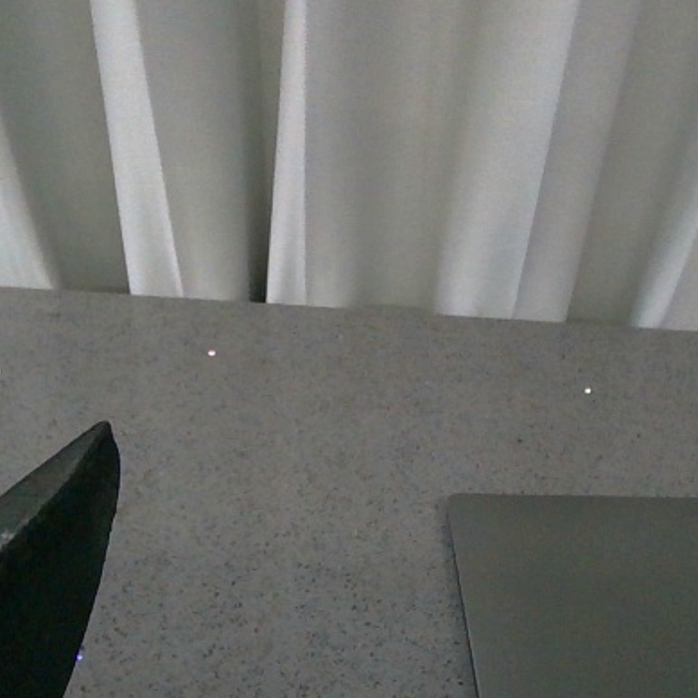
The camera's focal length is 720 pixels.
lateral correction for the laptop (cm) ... right 14
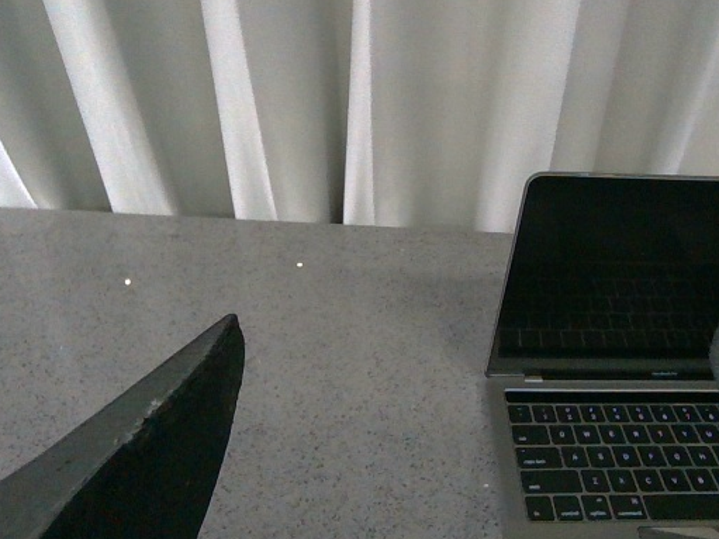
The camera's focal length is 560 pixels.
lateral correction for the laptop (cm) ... right 14
